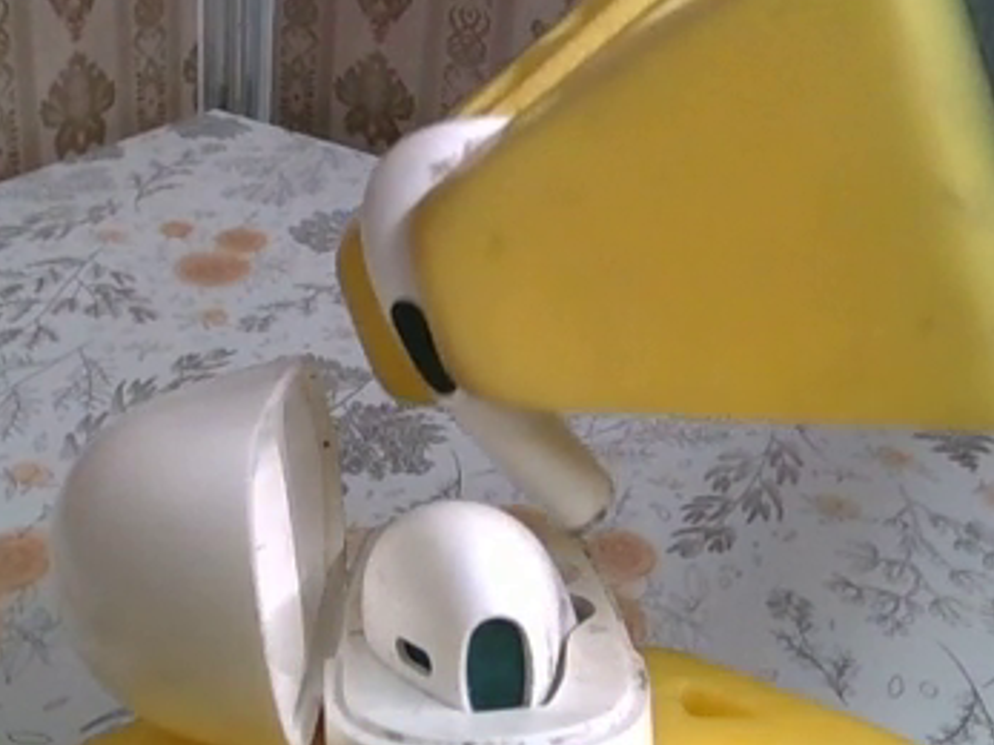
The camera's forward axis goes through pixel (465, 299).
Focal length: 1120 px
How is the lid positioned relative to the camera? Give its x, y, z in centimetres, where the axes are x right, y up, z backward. -1.4, -1.2, -6.1
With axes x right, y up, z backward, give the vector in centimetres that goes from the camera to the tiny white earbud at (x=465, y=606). 0.0, -1.8, -6.5
